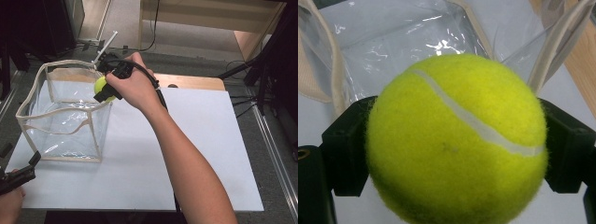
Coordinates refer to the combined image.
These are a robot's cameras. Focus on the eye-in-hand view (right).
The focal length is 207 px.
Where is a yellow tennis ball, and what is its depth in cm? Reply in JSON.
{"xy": [457, 142], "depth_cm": 6.2}
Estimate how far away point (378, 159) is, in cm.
7.0
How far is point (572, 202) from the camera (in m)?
0.296
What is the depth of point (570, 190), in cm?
7.9
